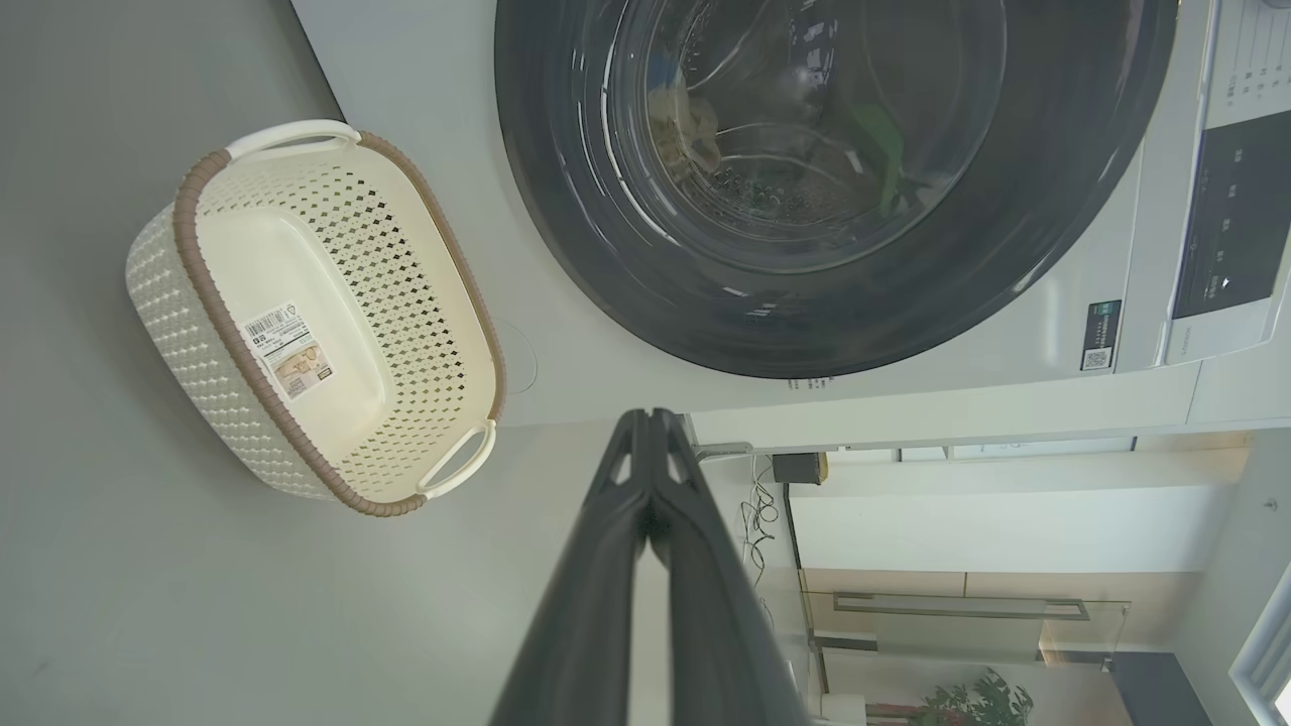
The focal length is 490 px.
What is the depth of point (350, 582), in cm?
47.7
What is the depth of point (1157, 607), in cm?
322.7
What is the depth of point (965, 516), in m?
3.351
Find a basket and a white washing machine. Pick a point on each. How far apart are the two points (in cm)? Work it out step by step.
Basket: at (303, 285), depth: about 46.4 cm
White washing machine: at (813, 200), depth: about 42.5 cm
Difference in the image plane: about 48.3 cm
Depth difference = 46.4 - 42.5 = 3.9 cm
Distance = sqrt(difference in the image plane^2 + depth difference^2) = sqrt(48.3^2 + 3.9^2) = 48.5 cm
